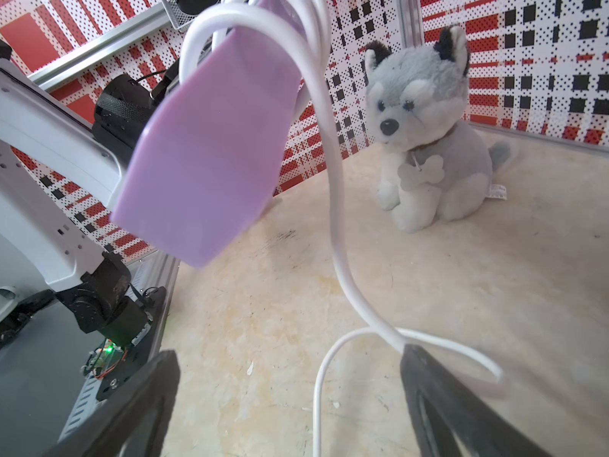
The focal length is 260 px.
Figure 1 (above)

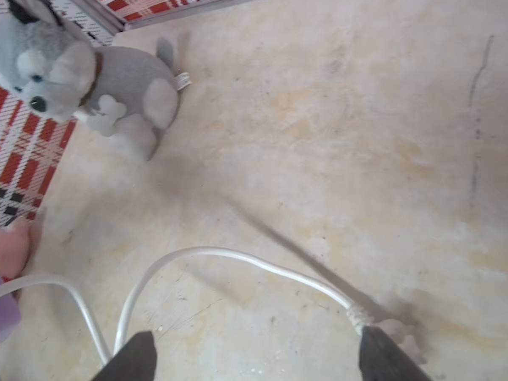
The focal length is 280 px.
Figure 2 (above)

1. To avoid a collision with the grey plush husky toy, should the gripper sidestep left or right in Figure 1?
Left
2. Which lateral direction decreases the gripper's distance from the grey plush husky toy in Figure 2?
Left
